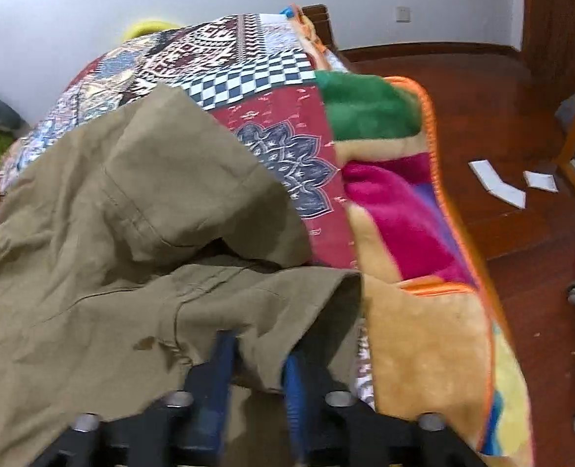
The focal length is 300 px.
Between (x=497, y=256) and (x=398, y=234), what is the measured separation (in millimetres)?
677

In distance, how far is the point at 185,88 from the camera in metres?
0.325

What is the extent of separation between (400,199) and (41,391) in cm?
29.2

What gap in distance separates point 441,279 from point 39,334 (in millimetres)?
273

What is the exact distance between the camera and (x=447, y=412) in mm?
132

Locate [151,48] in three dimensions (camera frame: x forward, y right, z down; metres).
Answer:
(0.533, -0.283, -0.421)

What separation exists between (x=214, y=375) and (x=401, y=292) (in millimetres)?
130

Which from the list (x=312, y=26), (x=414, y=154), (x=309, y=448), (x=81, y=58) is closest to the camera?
(x=309, y=448)

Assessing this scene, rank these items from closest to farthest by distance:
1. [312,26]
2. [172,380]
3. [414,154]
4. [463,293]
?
[172,380] → [463,293] → [414,154] → [312,26]

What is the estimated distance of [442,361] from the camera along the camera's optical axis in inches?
5.93

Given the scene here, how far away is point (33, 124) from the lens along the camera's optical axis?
1210 mm

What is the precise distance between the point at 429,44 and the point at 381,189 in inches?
66.37

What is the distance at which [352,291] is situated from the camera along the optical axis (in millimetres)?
134

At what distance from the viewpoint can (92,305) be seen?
0.446ft

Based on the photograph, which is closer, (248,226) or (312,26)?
(248,226)

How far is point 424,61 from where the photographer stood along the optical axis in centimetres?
131.6

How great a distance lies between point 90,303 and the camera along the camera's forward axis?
136 millimetres

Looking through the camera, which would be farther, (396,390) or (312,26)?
(312,26)

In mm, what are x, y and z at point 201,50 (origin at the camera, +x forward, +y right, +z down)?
(410, -127, -298)

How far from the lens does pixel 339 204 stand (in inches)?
7.98

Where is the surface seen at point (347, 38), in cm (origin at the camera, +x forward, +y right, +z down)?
(131.9, 33.4, -101.5)

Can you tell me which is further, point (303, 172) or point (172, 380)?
point (303, 172)

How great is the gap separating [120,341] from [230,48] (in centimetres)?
41.1
